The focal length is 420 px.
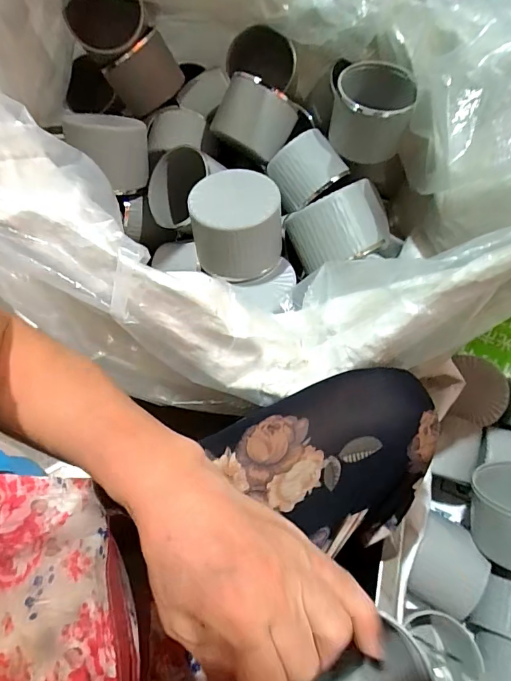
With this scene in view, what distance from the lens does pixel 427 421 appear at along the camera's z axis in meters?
0.335

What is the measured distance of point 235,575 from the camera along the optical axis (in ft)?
0.636

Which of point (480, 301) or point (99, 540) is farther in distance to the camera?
point (480, 301)

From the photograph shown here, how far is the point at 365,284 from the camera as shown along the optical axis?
1.436 ft

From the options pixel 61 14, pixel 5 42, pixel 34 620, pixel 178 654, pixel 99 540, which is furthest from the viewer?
pixel 61 14

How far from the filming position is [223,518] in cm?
22.0

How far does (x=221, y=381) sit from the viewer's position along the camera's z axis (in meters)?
0.406

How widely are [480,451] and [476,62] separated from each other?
464mm

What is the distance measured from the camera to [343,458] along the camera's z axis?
1.084ft

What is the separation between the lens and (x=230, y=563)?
19.8 centimetres

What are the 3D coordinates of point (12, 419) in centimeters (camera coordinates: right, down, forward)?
(-15.9, 5.2, 27.5)

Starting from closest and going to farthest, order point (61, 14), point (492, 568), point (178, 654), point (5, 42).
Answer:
point (178, 654)
point (5, 42)
point (492, 568)
point (61, 14)

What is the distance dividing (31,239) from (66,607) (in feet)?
0.824

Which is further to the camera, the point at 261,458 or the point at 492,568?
the point at 492,568

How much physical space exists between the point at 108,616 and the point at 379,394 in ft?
0.754

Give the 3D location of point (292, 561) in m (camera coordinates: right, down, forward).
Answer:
(0.018, 0.110, 0.211)

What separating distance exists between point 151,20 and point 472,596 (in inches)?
35.24

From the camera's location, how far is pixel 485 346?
0.674 m

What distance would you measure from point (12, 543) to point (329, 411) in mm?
231

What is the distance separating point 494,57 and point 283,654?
553mm

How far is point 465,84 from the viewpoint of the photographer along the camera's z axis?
442 mm

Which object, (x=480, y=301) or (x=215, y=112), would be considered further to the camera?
(x=215, y=112)

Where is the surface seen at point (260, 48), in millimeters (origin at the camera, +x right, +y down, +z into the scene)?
(8, -457, 660)
